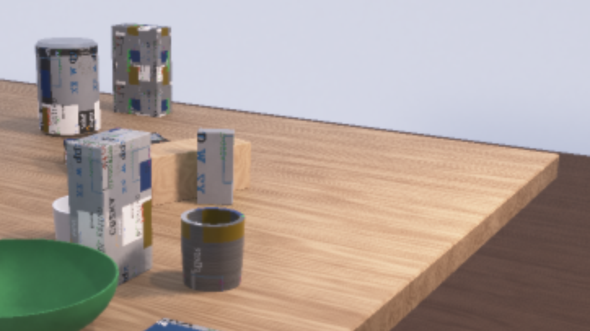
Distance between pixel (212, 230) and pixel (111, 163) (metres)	0.08
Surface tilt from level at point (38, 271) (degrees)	48
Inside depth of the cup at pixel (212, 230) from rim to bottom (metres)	0.05
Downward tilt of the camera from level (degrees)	14
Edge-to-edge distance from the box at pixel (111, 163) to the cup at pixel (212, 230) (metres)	0.03
